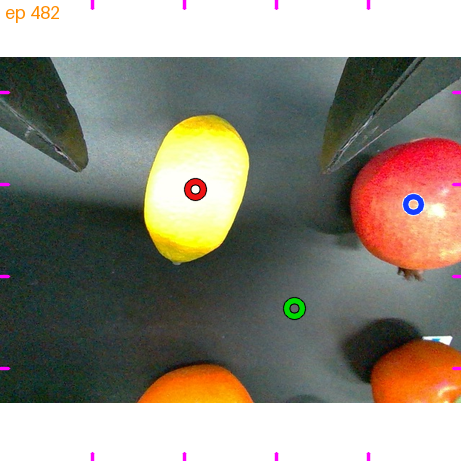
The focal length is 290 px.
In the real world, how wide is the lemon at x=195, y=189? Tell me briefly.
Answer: Something like 49 mm.
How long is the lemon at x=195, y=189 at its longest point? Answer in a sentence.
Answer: I make the lemon at x=195, y=189 about 82 mm.
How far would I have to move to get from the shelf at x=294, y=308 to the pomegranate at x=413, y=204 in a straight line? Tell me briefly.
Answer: Around 130 mm.
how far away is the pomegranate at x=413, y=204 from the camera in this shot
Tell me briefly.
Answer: Depth: 147 mm.
